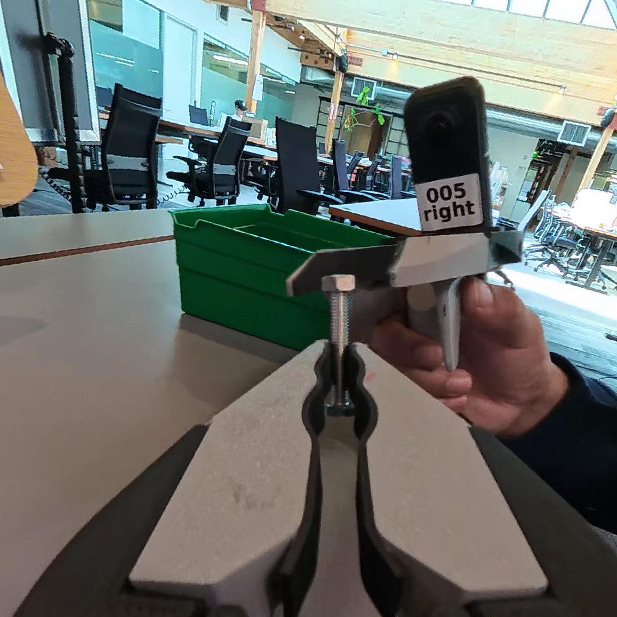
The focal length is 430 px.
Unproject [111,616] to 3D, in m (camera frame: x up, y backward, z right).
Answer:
(-0.043, -0.055, -0.027)

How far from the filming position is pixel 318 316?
416 millimetres

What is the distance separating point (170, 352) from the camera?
0.391m

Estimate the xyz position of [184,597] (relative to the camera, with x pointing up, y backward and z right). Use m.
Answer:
(-0.043, -0.058, -0.018)

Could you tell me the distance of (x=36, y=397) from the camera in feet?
0.981

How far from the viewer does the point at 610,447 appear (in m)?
0.269

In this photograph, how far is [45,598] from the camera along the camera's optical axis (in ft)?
0.192

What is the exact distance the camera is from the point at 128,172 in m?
3.165

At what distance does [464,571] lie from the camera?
0.058 meters

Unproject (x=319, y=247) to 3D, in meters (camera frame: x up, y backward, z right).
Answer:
(0.074, -0.607, 0.019)

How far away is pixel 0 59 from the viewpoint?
0.801 m

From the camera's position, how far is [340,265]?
18.0cm

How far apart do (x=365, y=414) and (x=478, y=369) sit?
17.6 cm
